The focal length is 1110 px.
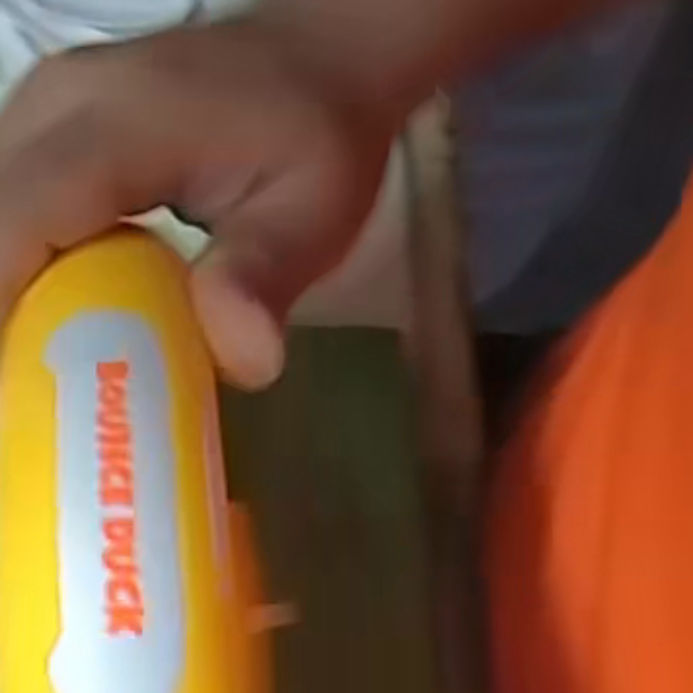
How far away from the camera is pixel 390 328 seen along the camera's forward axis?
1.378 ft

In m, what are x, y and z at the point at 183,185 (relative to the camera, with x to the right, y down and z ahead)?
(-0.033, -0.033, 0.223)

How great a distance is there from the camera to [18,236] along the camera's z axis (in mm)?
198

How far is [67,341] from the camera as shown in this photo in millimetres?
184

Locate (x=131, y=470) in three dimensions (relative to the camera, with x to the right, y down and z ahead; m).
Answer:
(-0.034, 0.020, 0.172)

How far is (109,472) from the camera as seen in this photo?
0.171 m

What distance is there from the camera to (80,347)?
0.603 feet

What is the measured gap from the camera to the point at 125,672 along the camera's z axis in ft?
0.528

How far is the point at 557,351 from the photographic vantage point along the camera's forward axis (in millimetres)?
573

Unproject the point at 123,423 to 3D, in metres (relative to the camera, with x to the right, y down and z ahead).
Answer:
(-0.036, 0.012, 0.175)

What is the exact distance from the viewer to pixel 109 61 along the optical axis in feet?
0.760

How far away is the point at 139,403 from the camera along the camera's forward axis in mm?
179
